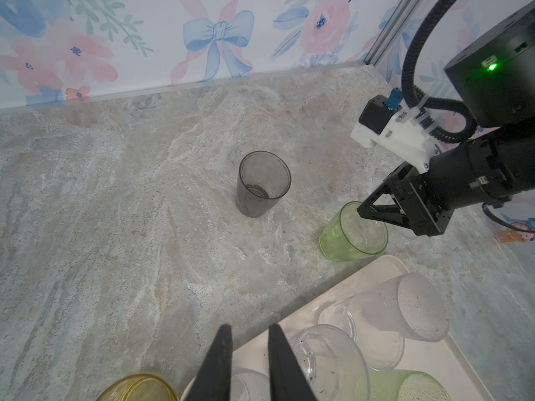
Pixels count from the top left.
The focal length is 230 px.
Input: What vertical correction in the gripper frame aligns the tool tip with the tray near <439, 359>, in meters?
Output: 0.255m down.
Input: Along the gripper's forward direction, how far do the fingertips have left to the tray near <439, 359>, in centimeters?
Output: 14.0cm.
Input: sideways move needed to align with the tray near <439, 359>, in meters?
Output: 0.283m right.
